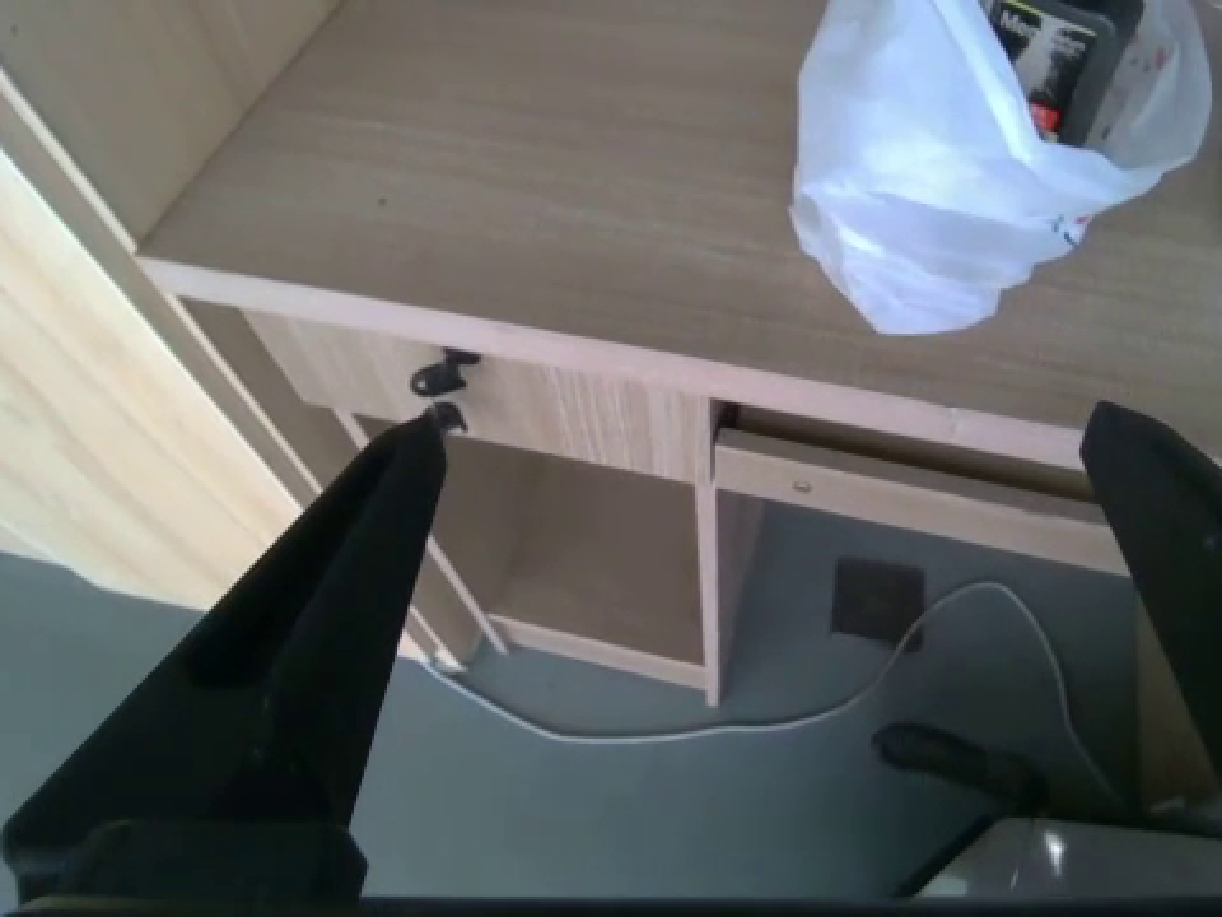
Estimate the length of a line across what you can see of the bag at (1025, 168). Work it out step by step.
Physical size ≈ 16.3 cm
Opposite edges: (795, 168), (1172, 168)
Size in the image = 1172 - 795 = 377 px
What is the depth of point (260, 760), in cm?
7.7
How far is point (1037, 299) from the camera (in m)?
0.41
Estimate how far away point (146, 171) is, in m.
0.43
